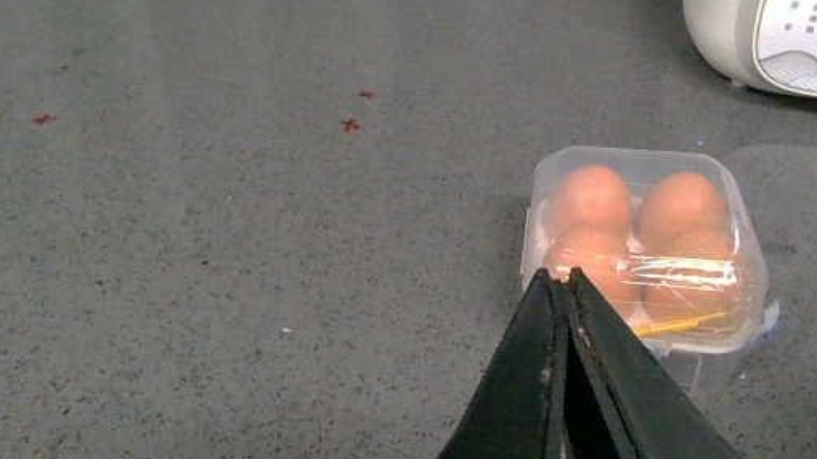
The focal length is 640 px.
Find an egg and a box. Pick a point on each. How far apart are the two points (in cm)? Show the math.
Egg: at (591, 199), depth ≈ 29.9 cm
Box: at (655, 227), depth ≈ 30.1 cm
Difference in the image plane ≈ 3.3 cm
Depth difference = 30.1 - 29.9 = 0.2 cm
Straight-line distance = sqrt(difference in the image plane^2 + depth difference^2) = sqrt(3.3^2 + 0.2^2) = 3.3 cm
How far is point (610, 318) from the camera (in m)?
0.086
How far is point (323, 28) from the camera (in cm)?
59.9
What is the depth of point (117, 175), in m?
0.386
